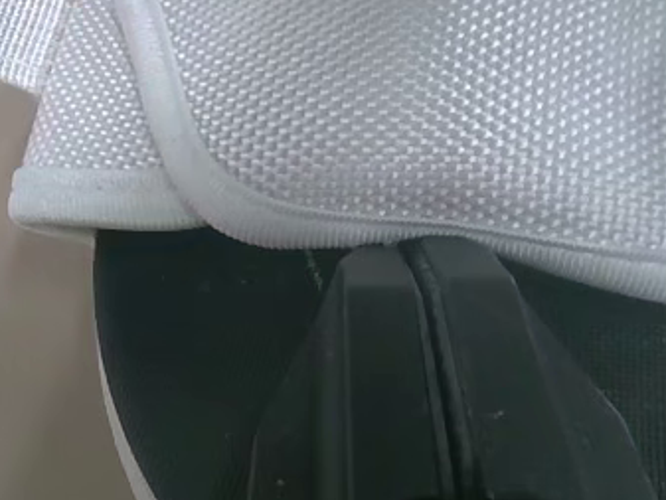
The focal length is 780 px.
Input: How far away does pixel [68, 123] sit from the point where this was shot, in centimetres? Return JSON.
Output: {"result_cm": 11.0}
Input: distance camera pixel [499, 412]
(in centimetres) Return JSON.
Output: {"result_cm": 6.0}
Input: Depth-wise, which is further back, pixel [60, 62] or pixel [564, 89]? Return JSON.
Output: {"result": "pixel [60, 62]"}
Input: So how far is pixel [299, 180] from pixel [665, 475], in centimetres? Return JSON.
Output: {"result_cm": 5.4}
Input: Please report the distance between the lens and pixel [635, 24]. (in centimetres) Return JSON.
Output: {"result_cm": 9.9}
Input: depth of pixel [665, 475]
(in centimetres) Return JSON.
Output: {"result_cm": 8.8}
Input: How far from the camera would you say pixel [299, 180] is, in centimetres? Return JSON.
Output: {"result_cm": 9.4}
